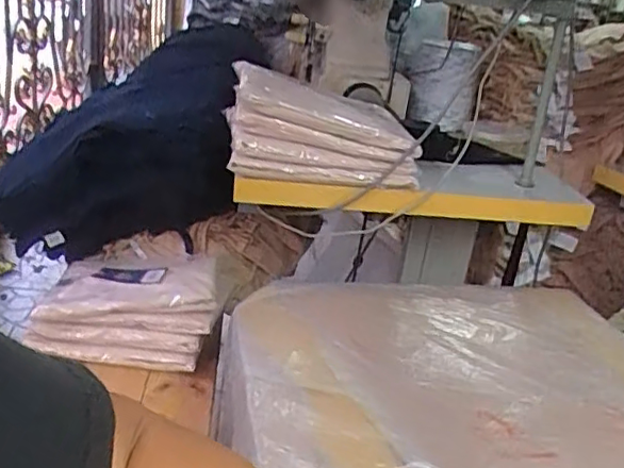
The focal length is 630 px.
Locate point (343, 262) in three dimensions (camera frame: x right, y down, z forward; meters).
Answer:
(0.075, 0.067, 1.495)

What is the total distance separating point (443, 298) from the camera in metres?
0.829

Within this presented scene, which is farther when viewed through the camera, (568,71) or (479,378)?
(568,71)

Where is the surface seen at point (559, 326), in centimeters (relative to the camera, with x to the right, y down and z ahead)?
(31.7, 11.8, 80.5)

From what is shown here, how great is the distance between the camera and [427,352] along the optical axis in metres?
0.716

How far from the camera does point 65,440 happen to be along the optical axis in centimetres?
23.5

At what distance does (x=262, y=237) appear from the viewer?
3.942 ft

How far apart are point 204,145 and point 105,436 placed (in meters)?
0.819

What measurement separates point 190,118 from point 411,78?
43.5 centimetres

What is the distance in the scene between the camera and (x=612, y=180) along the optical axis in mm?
1206

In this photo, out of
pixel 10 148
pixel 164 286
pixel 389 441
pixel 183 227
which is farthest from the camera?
pixel 10 148

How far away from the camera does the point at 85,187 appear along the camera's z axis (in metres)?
1.081

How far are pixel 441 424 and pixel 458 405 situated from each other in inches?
1.55

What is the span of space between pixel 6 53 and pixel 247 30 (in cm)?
144.9

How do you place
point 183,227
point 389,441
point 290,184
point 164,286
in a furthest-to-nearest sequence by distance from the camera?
point 183,227 > point 164,286 > point 290,184 > point 389,441

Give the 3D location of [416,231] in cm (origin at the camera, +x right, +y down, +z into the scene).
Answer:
(21.7, -0.6, 130.3)

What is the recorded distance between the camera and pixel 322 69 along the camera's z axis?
1.062 metres

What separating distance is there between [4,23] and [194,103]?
171.6 cm

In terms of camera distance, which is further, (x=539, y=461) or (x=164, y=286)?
(x=164, y=286)

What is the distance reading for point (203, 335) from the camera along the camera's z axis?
3.023ft

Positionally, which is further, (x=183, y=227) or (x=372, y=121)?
(x=183, y=227)

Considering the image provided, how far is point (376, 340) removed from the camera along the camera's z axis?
2.361 feet

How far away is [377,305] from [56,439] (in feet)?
1.959
